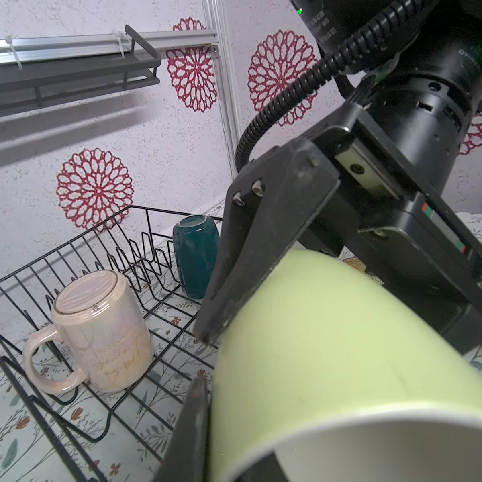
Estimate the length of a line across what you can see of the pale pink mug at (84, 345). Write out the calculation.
Physical size ≈ 12.8 cm
Opposite edges: (62, 290), (103, 392)
Size in pixels = √((103 - 62)² + (392 - 290)²) = 110 px
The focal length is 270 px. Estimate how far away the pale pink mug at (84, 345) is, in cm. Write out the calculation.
Depth = focal length × physical size / size in pixels = 270 × 12.8 / 110 = 31.4 cm
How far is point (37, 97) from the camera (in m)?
0.39
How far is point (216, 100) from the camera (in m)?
0.81
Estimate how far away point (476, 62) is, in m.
0.13
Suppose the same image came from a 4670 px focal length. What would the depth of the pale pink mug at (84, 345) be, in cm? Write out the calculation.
Depth = focal length × physical size / size in pixels = 4670 × 12.8 / 110 = 543.4 cm
